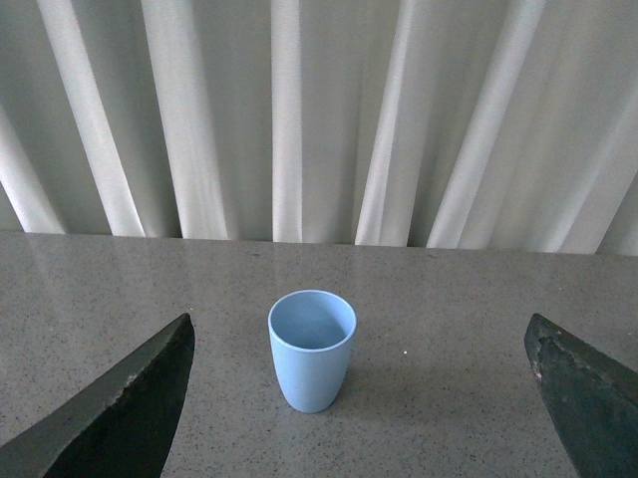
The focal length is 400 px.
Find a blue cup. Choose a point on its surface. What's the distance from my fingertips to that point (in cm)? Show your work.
Where the fingertips would meet: at (353, 328), depth ~ 10.2 cm
Blue cup: at (311, 323), depth ~ 40.7 cm
Forward = object depth - fingertip depth = 40.7 - 10.2 = 30.5 cm
Right of the fingertips ~ -1.6 cm
Down from the fingertips ~ 5.9 cm
Distance = sqrt(forward**2 + right**2 + down**2) = sqrt(30.5**2 + (-1.6)**2 + 5.9**2) = 31.1 cm
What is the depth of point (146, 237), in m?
0.668
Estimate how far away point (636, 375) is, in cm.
7.6
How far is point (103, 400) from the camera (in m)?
0.068
